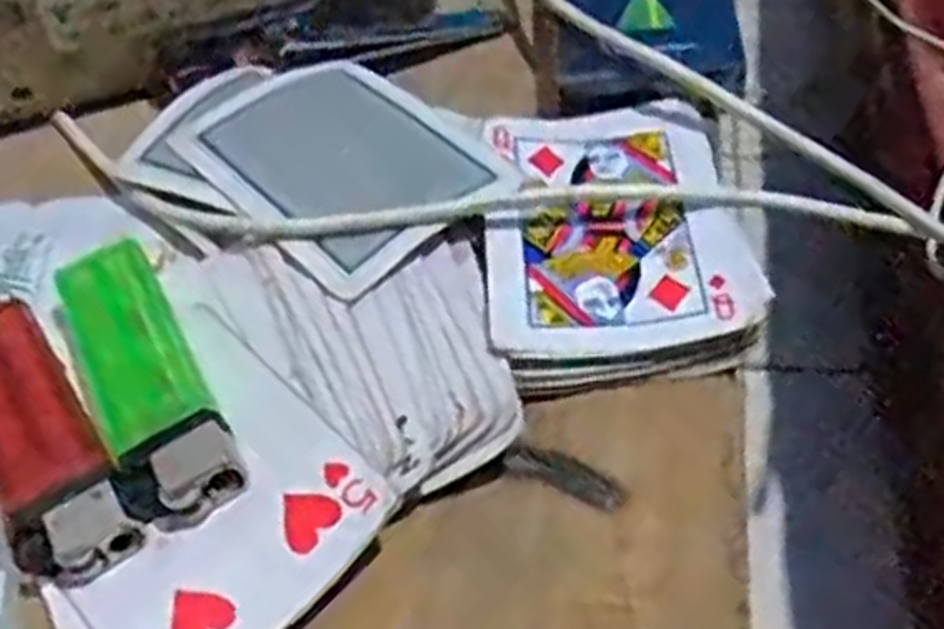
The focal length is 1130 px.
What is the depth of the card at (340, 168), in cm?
30.7
